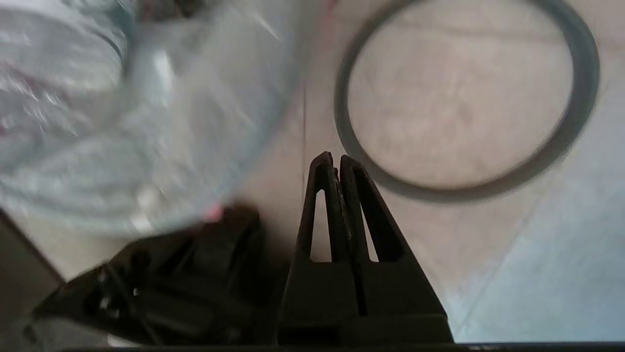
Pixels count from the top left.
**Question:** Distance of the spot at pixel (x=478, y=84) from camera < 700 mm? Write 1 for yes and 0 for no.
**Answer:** 1

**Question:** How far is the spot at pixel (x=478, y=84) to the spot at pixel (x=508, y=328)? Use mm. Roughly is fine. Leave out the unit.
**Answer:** 442

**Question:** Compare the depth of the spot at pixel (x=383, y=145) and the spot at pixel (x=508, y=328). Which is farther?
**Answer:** spot at pixel (x=508, y=328)

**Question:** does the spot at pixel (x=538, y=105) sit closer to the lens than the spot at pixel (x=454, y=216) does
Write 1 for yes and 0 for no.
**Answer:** 1

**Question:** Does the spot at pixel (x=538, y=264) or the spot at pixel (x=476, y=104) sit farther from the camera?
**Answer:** spot at pixel (x=538, y=264)

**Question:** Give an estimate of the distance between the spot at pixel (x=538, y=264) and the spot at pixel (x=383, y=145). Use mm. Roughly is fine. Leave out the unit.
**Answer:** 288

